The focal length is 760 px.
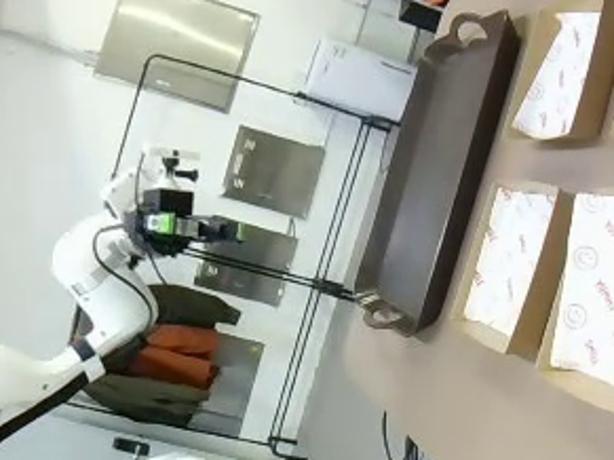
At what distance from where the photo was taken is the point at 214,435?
4.208 meters

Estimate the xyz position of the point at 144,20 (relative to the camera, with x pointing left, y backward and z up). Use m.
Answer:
(0.912, -4.162, 1.200)

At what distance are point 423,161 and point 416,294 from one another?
21.1cm

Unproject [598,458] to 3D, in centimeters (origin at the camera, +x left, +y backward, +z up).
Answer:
(-20.1, -48.3, -15.4)

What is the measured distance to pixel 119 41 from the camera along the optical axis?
4.137 meters

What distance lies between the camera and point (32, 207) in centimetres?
403.5

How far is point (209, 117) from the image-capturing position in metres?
4.217

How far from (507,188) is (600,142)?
0.124 m

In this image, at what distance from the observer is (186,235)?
969 millimetres

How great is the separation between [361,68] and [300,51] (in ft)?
1.178

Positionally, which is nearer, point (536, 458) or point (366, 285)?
point (536, 458)

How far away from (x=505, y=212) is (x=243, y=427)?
12.397 feet

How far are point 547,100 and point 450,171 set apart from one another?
0.236m

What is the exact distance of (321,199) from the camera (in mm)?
4317

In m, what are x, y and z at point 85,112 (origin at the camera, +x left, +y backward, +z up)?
(1.219, -4.098, 0.670)

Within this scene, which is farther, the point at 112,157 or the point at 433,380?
the point at 112,157

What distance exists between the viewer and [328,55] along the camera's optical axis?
4.270 meters

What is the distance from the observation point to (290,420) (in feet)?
14.139

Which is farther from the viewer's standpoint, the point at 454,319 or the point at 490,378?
the point at 454,319

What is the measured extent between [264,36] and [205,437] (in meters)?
2.296

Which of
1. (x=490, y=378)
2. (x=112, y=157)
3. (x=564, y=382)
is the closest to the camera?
(x=564, y=382)

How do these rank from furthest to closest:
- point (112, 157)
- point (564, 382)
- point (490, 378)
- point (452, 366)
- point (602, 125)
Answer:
point (112, 157), point (452, 366), point (490, 378), point (602, 125), point (564, 382)

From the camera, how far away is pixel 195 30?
421.1 cm
